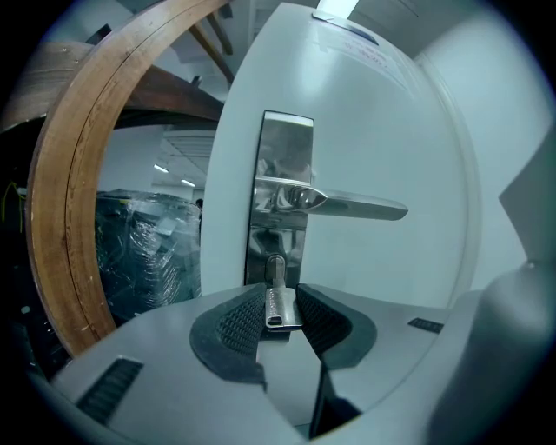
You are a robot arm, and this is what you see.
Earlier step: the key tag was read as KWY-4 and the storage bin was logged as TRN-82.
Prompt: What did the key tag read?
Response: KWY-4

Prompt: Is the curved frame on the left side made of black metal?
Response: No, the frame on the left is brown wood.

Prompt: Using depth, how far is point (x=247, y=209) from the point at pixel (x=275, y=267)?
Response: 7.3 centimeters

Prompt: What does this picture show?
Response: A gripper holds a small metal piece, which looks like a key, at the metal plate below the handle of a pale door, with a wooden frame and something wrapped in clear plastic to the left.

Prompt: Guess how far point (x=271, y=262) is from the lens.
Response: 14.4 centimeters

